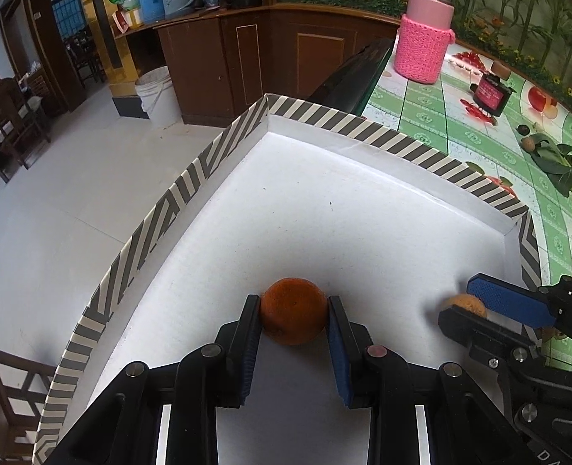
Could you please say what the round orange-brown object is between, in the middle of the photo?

It is between the two black gripper fingers.

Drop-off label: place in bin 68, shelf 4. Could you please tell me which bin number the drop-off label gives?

Bin 68

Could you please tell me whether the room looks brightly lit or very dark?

Brightly lit

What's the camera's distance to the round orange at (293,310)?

About 104 millimeters

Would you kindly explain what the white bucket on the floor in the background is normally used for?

A bucket is normally used for holding or carrying things such as water.

